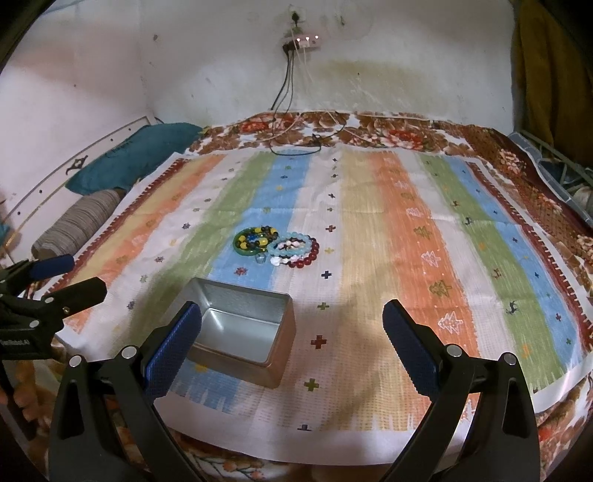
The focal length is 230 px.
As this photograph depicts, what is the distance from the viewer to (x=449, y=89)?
2.377 feet

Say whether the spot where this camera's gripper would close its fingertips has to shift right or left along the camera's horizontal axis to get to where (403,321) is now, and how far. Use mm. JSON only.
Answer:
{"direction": "right", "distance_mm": 47}

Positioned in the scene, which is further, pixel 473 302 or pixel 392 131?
pixel 392 131

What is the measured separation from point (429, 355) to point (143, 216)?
71.3 cm

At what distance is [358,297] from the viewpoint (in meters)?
0.316

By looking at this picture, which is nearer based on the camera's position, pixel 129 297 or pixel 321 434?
pixel 321 434

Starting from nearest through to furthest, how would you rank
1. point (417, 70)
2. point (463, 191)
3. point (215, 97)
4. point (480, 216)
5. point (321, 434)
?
point (321, 434)
point (480, 216)
point (463, 191)
point (417, 70)
point (215, 97)

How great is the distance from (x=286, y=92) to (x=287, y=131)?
0.233 metres

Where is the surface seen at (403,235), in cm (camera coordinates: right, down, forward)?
(20.8, -1.4, 40.7)

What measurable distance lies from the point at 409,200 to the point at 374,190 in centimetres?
9.3

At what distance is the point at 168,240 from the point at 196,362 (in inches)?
12.17

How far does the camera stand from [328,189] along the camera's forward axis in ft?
1.807

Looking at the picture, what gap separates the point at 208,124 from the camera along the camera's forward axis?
1090 mm

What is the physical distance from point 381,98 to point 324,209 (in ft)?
2.585

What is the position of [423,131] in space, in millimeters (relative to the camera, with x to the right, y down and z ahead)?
(556, -485, 798)

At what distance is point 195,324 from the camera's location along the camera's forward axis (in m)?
0.100

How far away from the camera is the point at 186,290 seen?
0.276m

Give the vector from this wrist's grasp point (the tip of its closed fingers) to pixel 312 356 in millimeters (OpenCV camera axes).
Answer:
(19, 101, 122)

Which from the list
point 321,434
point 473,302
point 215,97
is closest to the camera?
point 321,434

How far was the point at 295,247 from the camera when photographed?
408 mm

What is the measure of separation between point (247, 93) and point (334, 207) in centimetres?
88.4

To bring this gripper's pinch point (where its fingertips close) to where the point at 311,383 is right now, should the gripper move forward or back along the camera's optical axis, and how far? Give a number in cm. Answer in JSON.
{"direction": "forward", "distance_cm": 9.2}

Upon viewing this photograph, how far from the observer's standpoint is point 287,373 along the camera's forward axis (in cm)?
23.6

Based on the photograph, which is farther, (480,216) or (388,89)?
(388,89)

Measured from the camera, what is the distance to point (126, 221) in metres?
0.557

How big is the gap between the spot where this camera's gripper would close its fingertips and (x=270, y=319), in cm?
17.8

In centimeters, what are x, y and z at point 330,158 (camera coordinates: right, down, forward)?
(11.1, -27.3, 70.1)
